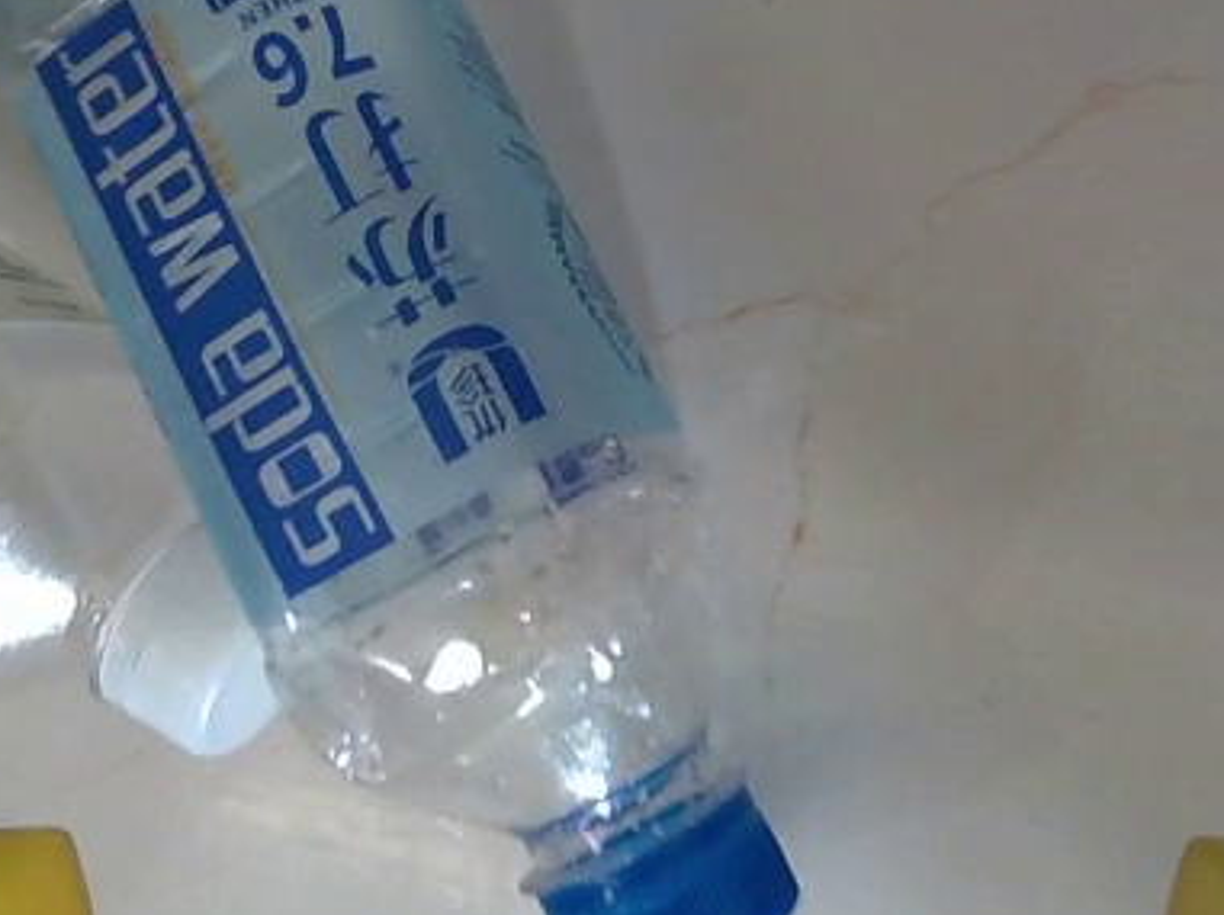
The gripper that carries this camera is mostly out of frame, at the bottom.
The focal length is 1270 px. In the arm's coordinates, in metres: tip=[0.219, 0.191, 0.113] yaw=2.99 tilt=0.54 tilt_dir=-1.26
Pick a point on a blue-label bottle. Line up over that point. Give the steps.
Blue-label bottle: at (361, 383)
Spot straight below the gripper: (795, 676)
Gap right in the image ≈ -0.043 m
Gap up in the image ≈ 0.041 m
Image right, in the arm's axes = (cos(yaw), sin(yaw)) = (cos(2.99), sin(2.99)) = (-0.989, 0.151)
Image up, in the arm's axes = (-sin(yaw), cos(yaw)) = (-0.151, -0.989)
Move = gap right × image right + gap up × image up = -0.043 × (-0.989, 0.151) + 0.041 × (-0.151, -0.989) = (0.036, -0.047) m
Goal = tip + move = (0.219, 0.191) + (0.036, -0.047) = (0.255, 0.144) m
Distance to move = √(0.036² + (-0.047)²) = 0.059 m
Lined up before the move (within 0.02 m)? 0.059 ≥ 0.02, so no
